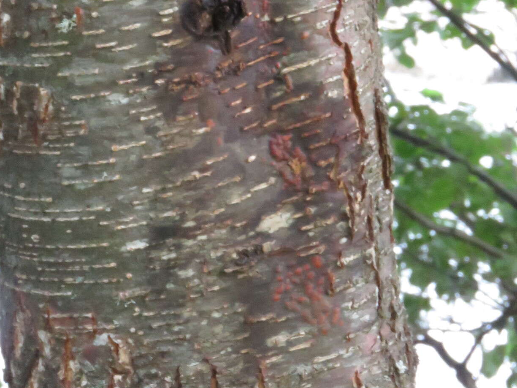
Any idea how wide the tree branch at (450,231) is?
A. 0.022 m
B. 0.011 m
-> B
